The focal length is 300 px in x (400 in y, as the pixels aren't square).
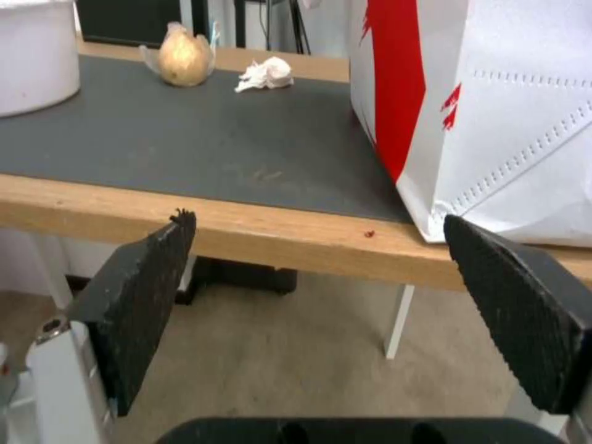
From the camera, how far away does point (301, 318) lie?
1.223 metres

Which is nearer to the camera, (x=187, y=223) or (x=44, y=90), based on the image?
(x=187, y=223)

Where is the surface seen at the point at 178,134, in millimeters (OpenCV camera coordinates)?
(-143, -79, 363)

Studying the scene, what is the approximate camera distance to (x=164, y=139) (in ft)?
1.147

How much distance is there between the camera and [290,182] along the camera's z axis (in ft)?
1.011

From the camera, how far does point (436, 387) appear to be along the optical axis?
106.5 cm

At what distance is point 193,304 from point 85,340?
125.0cm

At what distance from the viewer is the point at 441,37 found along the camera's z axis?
0.207m

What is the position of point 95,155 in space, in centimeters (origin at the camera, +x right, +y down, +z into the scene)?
(-21.1, -5.2, 31.3)

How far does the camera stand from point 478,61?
0.673 ft

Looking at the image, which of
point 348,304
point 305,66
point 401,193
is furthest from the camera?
point 348,304

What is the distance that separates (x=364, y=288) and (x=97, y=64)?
1146 mm

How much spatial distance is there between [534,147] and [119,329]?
0.277m

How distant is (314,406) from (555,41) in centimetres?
96.7

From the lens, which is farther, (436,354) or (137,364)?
(436,354)

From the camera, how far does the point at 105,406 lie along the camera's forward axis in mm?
70

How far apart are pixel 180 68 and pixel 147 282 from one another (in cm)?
46.6

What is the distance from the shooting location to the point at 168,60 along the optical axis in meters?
0.482

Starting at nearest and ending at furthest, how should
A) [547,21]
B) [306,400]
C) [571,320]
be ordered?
[571,320] < [547,21] < [306,400]

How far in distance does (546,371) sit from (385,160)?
0.217 m

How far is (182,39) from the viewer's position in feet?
1.613

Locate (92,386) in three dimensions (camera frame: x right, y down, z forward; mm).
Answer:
(-44, 27, 65)

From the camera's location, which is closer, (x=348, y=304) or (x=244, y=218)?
(x=244, y=218)
